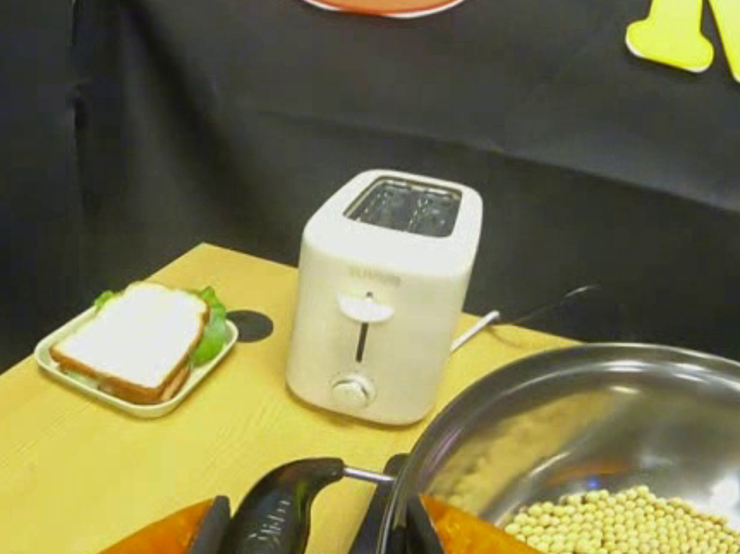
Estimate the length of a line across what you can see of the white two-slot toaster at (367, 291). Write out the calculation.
Real size ≈ 11.7 cm
Edge pixels: (299, 275), (461, 314)
Size in pixels = sqrt((461 - 299)^2 + (314 - 275)^2) = 167 px
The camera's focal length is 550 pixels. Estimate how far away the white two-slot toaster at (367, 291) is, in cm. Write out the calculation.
Depth = focal length * real size / size in pixels = 550 * 11.7 / 167 = 38.5 cm
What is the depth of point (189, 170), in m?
0.713
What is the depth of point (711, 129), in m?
0.534
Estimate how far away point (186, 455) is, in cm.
35.3
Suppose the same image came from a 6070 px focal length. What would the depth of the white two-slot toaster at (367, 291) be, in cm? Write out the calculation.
Depth = focal length * real size / size in pixels = 6070 * 11.7 / 167 = 425.3 cm
